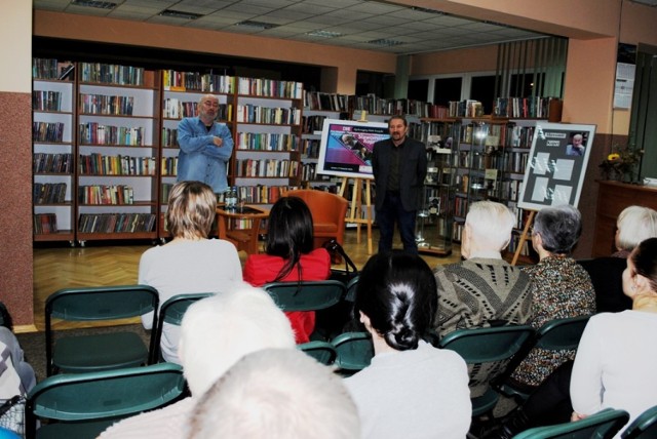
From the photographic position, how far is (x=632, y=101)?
25.0 ft

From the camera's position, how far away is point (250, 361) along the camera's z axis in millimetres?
812

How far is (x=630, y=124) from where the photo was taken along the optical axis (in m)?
7.78

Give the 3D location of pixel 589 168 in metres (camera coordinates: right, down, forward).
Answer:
(3.10, -0.60, 7.39)

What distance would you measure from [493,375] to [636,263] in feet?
2.40

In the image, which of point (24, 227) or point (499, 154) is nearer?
point (24, 227)

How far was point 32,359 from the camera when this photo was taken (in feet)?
12.6

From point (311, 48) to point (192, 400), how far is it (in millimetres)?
10518

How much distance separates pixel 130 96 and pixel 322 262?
19.1 ft

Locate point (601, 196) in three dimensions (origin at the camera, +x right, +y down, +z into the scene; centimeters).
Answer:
(312, -26, 715)

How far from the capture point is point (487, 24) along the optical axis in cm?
870

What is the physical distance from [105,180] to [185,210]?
5555mm

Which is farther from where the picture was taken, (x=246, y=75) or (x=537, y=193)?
(x=246, y=75)

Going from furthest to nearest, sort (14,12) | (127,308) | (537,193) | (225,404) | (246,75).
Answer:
(246,75) > (537,193) > (14,12) > (127,308) > (225,404)

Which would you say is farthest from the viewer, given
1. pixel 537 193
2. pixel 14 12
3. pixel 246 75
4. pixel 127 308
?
pixel 246 75

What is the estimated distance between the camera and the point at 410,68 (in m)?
12.1

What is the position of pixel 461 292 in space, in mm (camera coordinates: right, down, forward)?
(513, 283, 2408)

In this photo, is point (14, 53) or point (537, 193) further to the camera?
point (537, 193)

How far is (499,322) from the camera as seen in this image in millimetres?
2463

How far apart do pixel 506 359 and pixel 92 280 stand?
14.7 feet

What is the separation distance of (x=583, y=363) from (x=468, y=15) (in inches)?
203

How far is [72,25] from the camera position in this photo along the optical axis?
367 inches

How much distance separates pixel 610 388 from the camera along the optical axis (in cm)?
199
